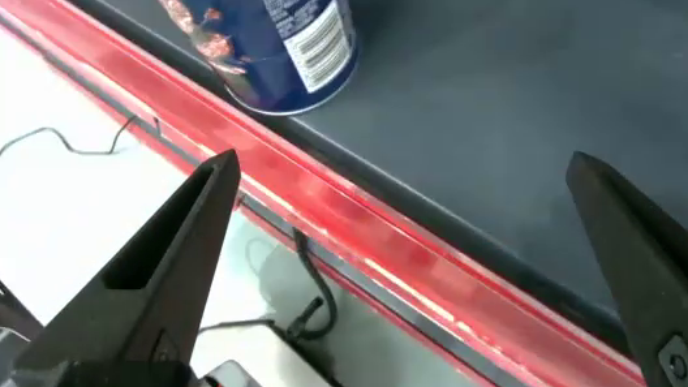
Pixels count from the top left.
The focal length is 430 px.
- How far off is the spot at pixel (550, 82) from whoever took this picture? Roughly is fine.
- It's roughly 18 cm from the lens.
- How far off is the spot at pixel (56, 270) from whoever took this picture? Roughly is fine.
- It's roughly 125 cm from the lens.
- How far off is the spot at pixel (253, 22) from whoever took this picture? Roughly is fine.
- It's roughly 14 cm from the lens.
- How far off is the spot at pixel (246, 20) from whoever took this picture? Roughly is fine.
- It's roughly 14 cm from the lens.
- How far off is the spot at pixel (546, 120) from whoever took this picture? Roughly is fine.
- It's roughly 18 cm from the lens.
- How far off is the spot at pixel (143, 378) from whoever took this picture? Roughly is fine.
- It's roughly 7 cm from the lens.
